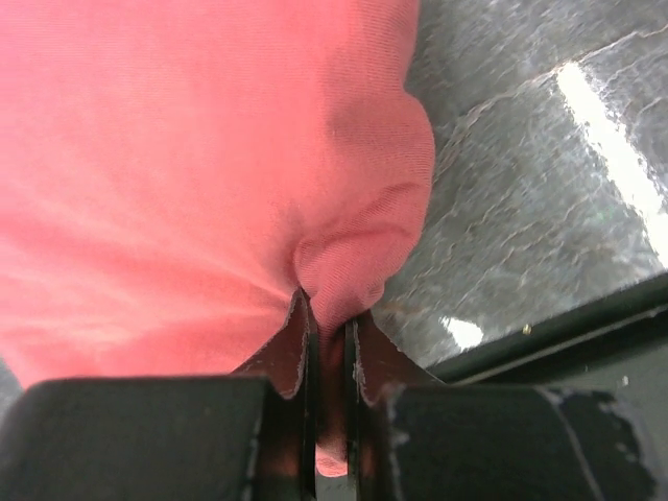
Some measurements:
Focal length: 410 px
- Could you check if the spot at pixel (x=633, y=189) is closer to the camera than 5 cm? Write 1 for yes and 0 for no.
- 0
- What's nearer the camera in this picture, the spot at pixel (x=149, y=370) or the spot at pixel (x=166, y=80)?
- the spot at pixel (x=166, y=80)
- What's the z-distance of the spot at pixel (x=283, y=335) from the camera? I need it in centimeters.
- roughly 10.2 cm
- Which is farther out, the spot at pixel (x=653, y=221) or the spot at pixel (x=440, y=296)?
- the spot at pixel (x=440, y=296)
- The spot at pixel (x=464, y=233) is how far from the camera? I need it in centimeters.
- roughly 14.3 cm
